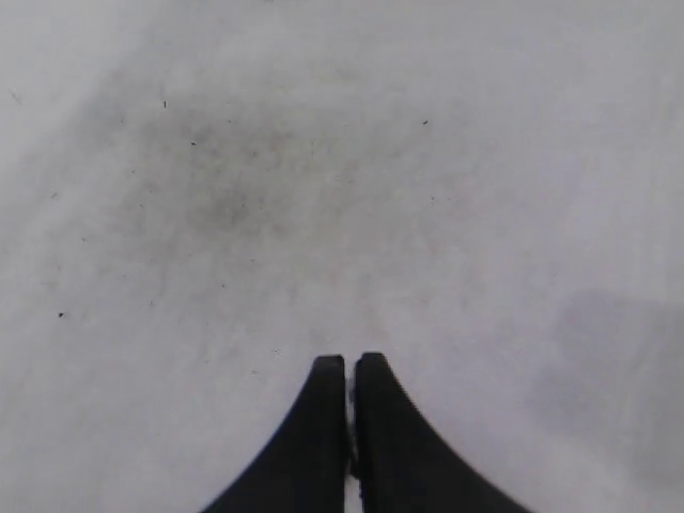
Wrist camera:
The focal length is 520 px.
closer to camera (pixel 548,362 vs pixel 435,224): pixel 548,362
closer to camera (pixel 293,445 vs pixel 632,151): pixel 293,445
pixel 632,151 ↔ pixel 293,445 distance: 22.2cm
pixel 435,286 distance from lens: 25.3cm
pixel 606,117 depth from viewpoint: 24.9cm
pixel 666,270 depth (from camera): 22.0cm
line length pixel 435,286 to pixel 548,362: 5.9cm
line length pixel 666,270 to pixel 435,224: 10.0cm
